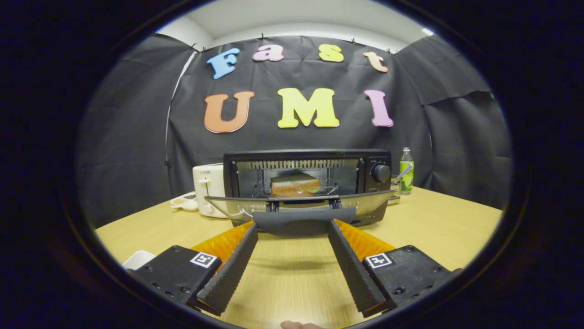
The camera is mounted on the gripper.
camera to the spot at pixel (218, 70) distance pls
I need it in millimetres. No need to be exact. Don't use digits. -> Seven hundred twenty-one millimetres
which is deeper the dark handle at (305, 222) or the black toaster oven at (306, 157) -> The black toaster oven
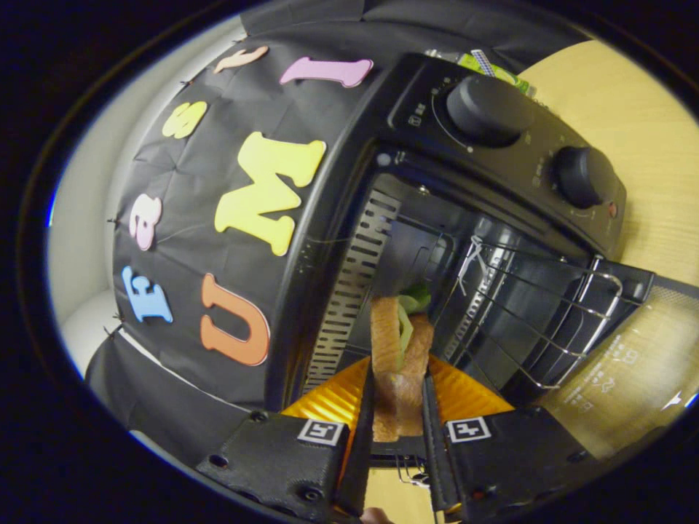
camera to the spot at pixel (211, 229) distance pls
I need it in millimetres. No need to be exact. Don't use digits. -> Six hundred seventy-one millimetres
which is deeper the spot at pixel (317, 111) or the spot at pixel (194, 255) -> The spot at pixel (194, 255)
